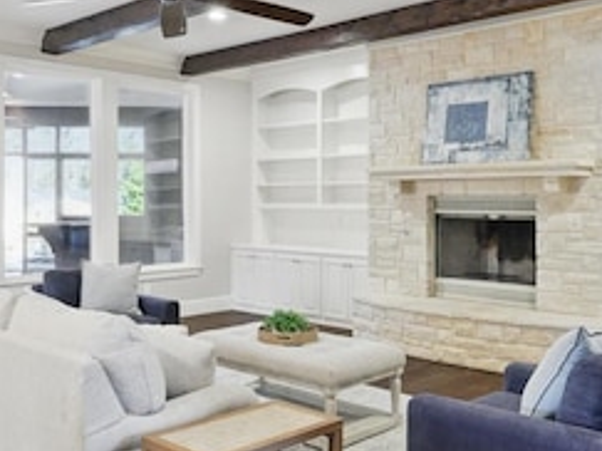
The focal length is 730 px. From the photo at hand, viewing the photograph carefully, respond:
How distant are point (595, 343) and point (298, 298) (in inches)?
216

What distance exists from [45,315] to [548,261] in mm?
4280

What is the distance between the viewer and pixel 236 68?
7950mm

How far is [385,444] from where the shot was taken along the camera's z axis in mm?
4069

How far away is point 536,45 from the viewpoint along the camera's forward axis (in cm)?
593

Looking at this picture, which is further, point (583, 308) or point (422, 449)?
point (583, 308)

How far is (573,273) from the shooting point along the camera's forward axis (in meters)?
5.75

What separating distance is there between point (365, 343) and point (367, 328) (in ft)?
7.88

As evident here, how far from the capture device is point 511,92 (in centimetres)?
604

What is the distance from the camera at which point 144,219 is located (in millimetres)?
8586

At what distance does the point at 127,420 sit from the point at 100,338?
0.29 meters

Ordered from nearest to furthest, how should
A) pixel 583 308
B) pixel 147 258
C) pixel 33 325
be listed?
pixel 33 325 → pixel 583 308 → pixel 147 258

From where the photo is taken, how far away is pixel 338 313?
780 centimetres

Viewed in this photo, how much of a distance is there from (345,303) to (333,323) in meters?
0.26

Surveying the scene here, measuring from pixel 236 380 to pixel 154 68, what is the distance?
4.16 meters

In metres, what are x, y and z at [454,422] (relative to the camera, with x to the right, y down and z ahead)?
(0.60, 0.76, 2.84)

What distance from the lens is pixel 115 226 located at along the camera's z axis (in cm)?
773

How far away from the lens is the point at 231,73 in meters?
8.67

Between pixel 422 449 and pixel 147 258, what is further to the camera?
pixel 147 258

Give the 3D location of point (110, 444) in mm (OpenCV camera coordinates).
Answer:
(-626, 720, 2419)

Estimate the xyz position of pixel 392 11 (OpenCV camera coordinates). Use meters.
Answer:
(0.80, -1.87, 6.30)

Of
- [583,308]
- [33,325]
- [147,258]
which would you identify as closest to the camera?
[33,325]
